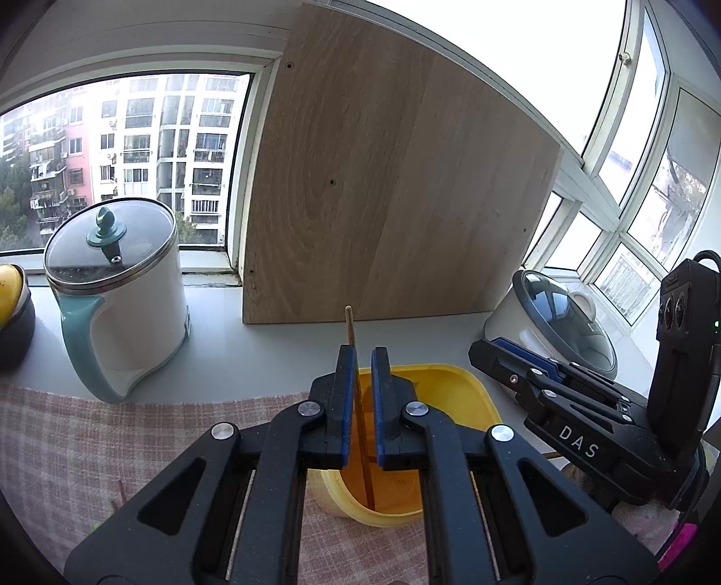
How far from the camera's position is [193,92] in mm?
250

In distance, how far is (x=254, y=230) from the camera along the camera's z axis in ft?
0.968

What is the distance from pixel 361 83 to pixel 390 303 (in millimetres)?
322

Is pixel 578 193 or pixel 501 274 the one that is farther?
pixel 578 193

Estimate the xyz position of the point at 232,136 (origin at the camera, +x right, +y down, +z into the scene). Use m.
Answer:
(-0.181, -0.207, 0.319)

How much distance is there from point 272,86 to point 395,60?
0.462 ft

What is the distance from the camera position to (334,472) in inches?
5.09

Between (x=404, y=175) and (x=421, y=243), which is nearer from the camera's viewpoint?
(x=404, y=175)

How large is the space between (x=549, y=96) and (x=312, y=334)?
29.37 inches

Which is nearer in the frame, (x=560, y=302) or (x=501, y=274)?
(x=560, y=302)

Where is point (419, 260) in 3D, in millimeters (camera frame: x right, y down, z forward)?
(89, -36, 417)

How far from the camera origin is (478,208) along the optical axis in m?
0.407

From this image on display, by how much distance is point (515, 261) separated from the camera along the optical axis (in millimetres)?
531

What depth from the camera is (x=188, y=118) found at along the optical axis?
0.895 feet

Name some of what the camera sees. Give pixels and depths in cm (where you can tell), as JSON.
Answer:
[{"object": "yellow container", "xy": [473, 387], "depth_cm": 21.2}, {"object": "desk", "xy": [271, 351], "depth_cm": 34.0}, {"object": "wooden board", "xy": [383, 203], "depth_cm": 34.1}, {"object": "checked cloth", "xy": [90, 441]}, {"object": "rice cooker", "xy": [568, 324], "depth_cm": 36.9}, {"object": "kettle", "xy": [122, 306]}]

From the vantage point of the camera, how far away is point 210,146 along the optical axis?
1.034 ft

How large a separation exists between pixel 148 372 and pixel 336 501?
255 mm

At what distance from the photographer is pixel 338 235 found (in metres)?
0.341
